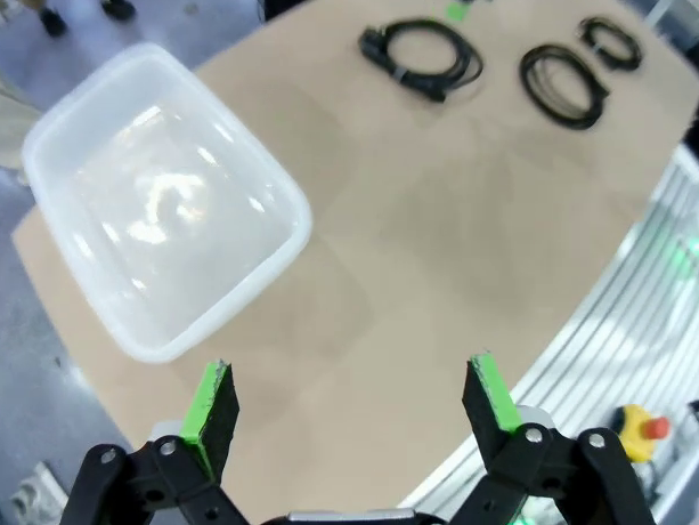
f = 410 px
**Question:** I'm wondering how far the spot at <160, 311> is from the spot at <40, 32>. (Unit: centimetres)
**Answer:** Around 253.5 centimetres.

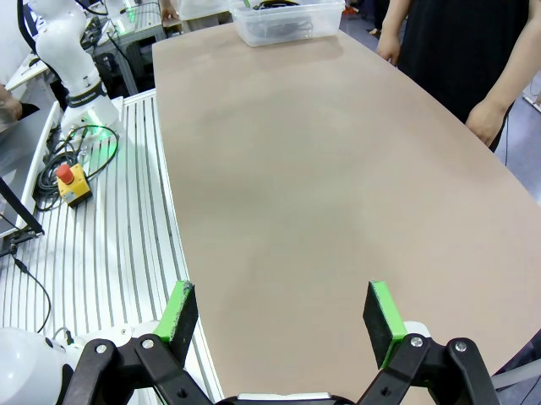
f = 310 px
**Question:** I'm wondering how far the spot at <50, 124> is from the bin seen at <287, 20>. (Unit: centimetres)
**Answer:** Around 84.7 centimetres.

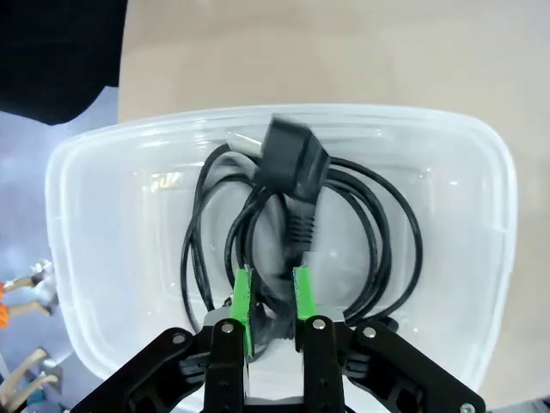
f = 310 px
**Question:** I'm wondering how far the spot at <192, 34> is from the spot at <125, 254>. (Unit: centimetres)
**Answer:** Around 23.9 centimetres.

